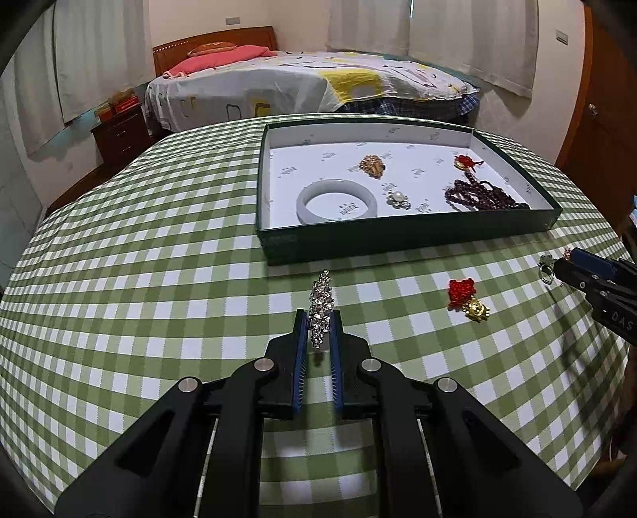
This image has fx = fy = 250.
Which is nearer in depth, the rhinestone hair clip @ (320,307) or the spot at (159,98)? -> rhinestone hair clip @ (320,307)
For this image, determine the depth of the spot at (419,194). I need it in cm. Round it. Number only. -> 23
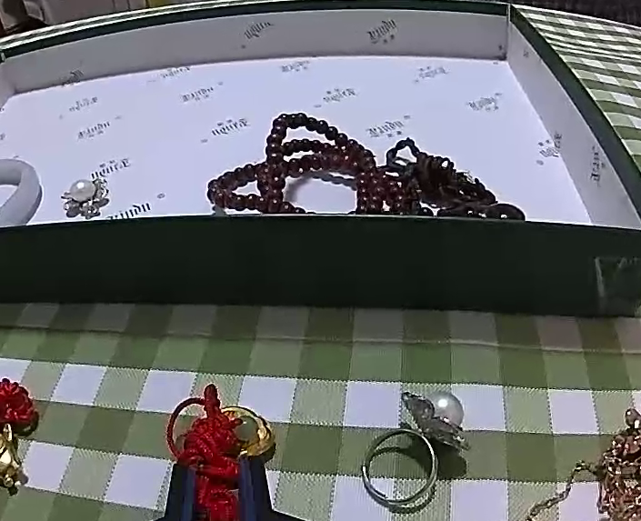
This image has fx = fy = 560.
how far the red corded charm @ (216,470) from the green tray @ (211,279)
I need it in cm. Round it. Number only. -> 6
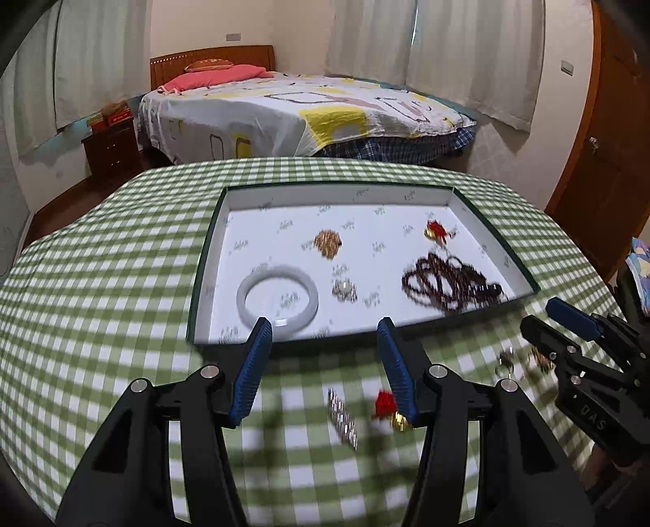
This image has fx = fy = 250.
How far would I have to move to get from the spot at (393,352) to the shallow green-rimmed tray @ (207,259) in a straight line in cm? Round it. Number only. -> 18
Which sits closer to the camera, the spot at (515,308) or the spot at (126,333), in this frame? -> spot at (126,333)
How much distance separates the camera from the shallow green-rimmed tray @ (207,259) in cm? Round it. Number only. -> 21
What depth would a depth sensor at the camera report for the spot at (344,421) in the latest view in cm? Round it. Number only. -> 14
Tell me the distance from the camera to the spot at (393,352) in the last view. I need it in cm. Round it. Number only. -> 9
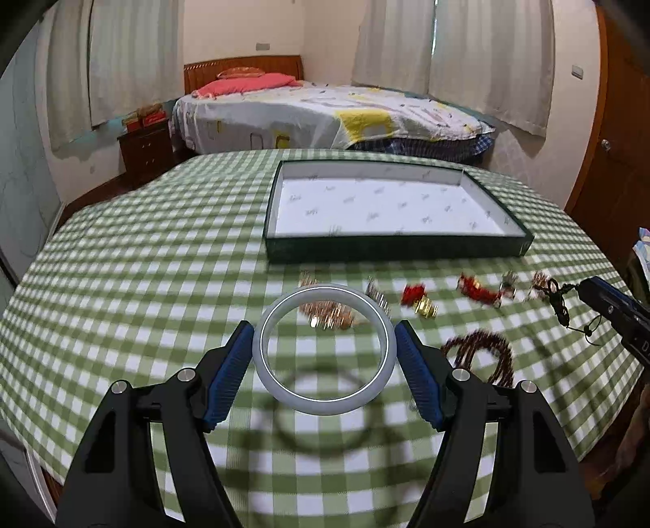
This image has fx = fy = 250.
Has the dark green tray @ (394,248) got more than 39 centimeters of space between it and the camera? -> No
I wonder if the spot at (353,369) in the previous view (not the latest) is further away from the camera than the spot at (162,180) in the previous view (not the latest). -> No
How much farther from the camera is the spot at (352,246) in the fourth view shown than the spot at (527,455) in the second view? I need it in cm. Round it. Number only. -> 10
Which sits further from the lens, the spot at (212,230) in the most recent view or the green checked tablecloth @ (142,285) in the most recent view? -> spot at (212,230) in the most recent view
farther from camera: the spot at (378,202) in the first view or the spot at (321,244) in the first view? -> spot at (378,202) in the first view
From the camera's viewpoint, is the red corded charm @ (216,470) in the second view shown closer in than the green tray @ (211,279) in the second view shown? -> Yes
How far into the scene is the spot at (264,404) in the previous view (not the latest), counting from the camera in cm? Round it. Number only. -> 15
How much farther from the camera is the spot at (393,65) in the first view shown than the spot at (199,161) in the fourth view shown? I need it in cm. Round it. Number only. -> 38
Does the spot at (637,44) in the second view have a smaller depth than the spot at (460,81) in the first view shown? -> Yes
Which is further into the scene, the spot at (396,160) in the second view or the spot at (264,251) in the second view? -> spot at (396,160) in the second view
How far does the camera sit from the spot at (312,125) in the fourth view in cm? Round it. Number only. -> 62
